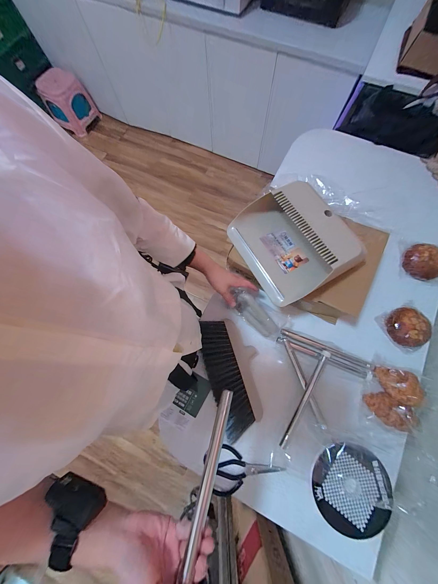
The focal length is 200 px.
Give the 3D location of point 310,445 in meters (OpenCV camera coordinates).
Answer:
(0.219, 0.368, 0.491)

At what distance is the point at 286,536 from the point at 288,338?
28.64 inches

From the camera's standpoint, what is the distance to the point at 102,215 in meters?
0.217

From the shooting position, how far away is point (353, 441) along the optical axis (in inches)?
19.10

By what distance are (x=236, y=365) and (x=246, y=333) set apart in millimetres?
95

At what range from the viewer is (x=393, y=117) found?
0.762m

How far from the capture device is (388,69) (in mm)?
877

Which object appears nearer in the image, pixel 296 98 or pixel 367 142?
pixel 367 142

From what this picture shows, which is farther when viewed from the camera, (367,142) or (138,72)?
(138,72)

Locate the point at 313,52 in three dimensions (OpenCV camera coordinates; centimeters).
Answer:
(40.4, -102.8, 87.7)

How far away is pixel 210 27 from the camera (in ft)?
3.105

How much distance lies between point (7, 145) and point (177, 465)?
4.597ft

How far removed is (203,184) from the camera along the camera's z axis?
151.0cm

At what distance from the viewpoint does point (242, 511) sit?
0.831 metres

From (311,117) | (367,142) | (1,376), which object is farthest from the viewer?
(311,117)

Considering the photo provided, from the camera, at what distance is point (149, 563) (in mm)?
248

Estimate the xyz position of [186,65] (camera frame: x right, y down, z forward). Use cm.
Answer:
(-18.5, -128.7, 116.2)

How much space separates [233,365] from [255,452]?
0.209 meters

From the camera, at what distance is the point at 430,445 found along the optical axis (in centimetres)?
44.9

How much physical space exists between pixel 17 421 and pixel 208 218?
4.779ft

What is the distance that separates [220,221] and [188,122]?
0.756m

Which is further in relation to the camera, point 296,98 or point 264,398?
point 296,98

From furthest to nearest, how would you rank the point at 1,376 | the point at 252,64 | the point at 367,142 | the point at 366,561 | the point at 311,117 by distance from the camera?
the point at 311,117, the point at 252,64, the point at 367,142, the point at 366,561, the point at 1,376
